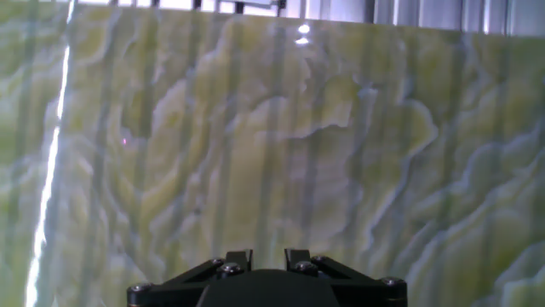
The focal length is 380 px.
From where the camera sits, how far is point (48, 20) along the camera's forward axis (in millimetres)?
371

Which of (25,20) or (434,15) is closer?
(434,15)

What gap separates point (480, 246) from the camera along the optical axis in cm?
34.3

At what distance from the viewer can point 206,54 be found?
1.184 ft

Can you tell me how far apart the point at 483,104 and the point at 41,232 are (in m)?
0.425

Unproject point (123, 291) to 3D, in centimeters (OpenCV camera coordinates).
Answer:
(-14.2, 13.2, 36.2)

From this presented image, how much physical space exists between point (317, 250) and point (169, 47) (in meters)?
0.234

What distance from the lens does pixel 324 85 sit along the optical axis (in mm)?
353

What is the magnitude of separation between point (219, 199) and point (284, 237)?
0.230 ft

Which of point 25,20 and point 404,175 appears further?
point 25,20

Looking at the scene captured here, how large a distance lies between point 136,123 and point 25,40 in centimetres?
13.7

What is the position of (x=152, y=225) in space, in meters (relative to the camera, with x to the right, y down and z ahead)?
(-0.115, 0.071, 0.361)

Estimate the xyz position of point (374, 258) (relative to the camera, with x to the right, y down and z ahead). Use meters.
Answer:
(0.089, 0.098, 0.348)

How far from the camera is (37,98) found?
1.213 ft

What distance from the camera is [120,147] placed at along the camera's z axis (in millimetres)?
364

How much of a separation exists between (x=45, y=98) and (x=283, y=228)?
0.257 metres

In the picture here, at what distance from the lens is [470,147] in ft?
1.128

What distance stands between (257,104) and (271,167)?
0.196ft

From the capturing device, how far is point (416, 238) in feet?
1.135

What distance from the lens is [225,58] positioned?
1.180ft
